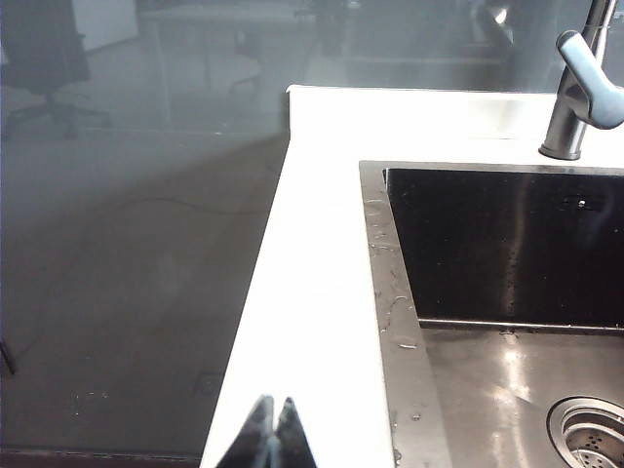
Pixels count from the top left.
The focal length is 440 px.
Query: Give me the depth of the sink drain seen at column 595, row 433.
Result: Around 45.3 cm
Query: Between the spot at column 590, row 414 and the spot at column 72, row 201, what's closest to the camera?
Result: The spot at column 590, row 414
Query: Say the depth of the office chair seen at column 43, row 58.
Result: Around 56.5 cm
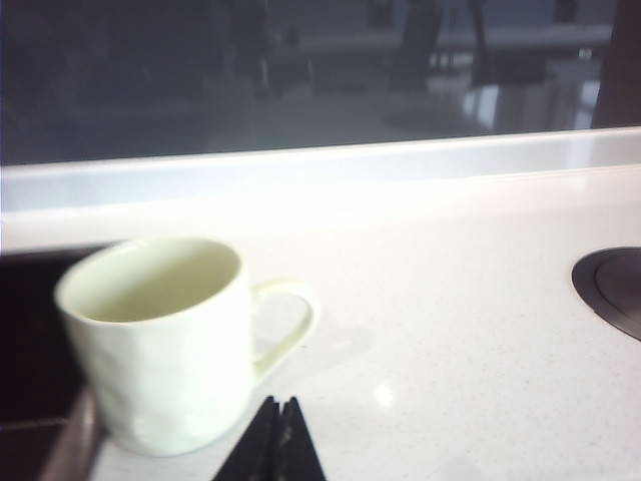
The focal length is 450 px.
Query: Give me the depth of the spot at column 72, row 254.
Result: Around 45.9 cm
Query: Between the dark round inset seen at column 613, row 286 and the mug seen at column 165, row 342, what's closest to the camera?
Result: The mug
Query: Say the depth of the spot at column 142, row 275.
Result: Around 27.7 cm
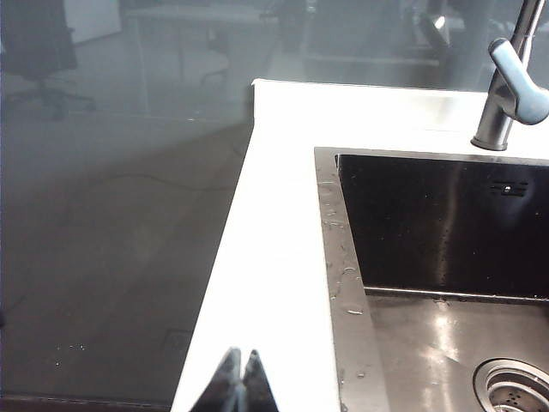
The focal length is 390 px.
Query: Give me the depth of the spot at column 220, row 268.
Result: Around 27.0 cm
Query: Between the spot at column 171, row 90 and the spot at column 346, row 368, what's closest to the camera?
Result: The spot at column 346, row 368
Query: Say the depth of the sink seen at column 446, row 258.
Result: Around 54.5 cm
